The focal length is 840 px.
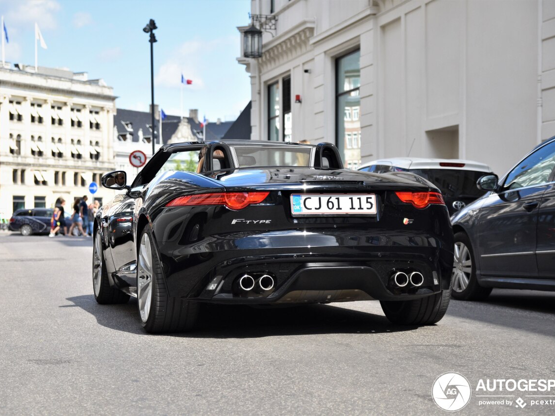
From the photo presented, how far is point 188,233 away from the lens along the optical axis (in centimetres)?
516

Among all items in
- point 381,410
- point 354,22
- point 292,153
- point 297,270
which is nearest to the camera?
point 381,410

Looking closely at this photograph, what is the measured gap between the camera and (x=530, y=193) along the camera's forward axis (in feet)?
24.0

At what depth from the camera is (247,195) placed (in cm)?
512

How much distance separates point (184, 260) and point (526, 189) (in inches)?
142

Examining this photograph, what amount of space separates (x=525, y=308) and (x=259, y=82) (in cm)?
2379

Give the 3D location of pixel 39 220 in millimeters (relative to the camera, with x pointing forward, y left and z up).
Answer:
(49307, 13908, -714)

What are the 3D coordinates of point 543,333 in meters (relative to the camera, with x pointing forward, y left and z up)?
(5.77, -1.81, -0.86)

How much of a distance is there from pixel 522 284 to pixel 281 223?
3.17m

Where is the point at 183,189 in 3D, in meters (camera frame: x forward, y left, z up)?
(5.33, 0.59, 0.12)

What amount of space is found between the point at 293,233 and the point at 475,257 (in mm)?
3584

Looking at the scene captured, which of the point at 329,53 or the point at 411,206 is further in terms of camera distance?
the point at 329,53

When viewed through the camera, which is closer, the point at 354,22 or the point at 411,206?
the point at 411,206

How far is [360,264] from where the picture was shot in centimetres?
516

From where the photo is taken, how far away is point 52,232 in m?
41.4

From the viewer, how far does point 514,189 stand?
770cm

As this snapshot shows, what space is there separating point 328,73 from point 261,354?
66.7 ft

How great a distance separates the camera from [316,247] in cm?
508

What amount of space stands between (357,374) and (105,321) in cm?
292

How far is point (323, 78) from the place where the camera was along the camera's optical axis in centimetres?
2462

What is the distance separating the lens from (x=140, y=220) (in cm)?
597

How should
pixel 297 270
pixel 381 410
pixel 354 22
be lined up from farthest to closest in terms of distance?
1. pixel 354 22
2. pixel 297 270
3. pixel 381 410

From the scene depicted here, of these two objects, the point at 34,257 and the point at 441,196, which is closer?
the point at 441,196
